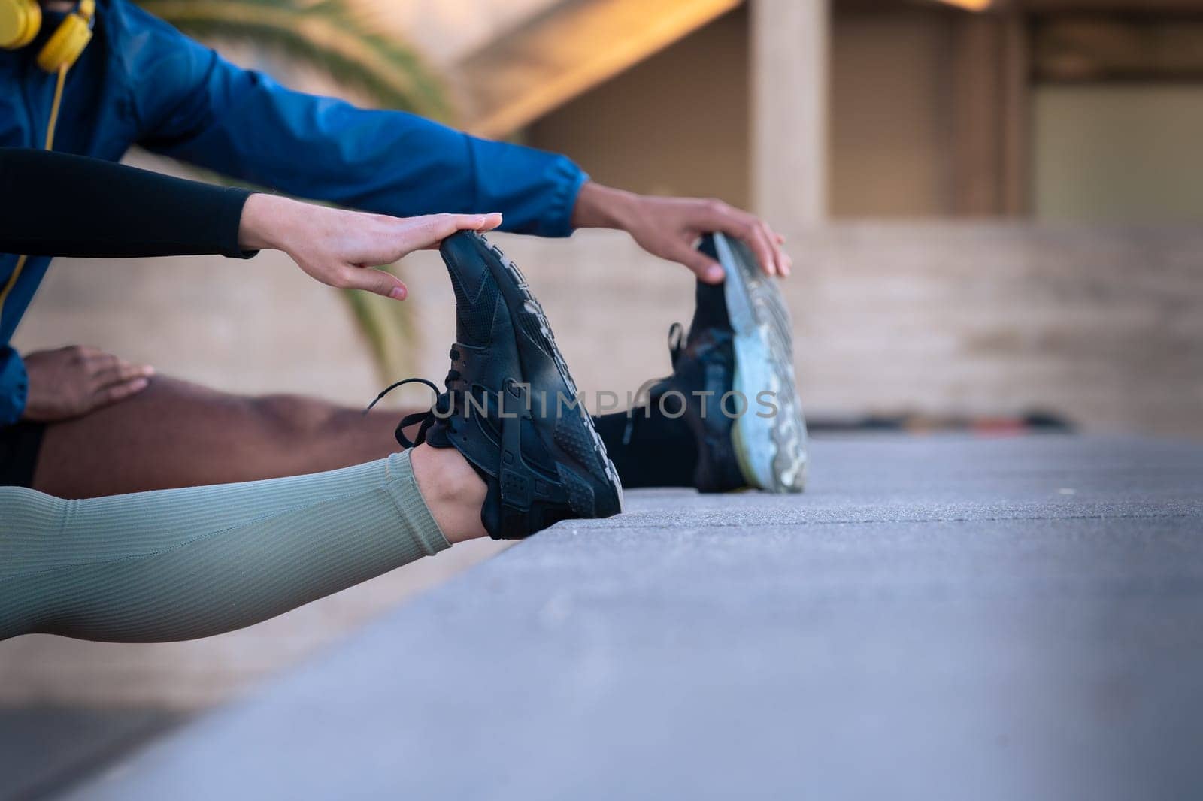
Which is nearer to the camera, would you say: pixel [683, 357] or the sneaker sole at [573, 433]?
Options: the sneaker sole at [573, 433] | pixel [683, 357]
the sneaker sole at [573, 433]
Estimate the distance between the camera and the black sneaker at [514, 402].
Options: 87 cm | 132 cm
132 cm
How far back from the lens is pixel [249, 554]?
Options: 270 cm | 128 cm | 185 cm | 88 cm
128 cm
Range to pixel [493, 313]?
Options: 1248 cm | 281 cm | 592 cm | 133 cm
133 cm
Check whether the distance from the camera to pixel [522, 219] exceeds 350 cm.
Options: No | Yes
No
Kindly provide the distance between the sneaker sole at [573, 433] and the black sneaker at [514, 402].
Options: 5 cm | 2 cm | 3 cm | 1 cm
5 cm
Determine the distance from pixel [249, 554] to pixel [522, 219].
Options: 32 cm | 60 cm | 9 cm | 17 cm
60 cm
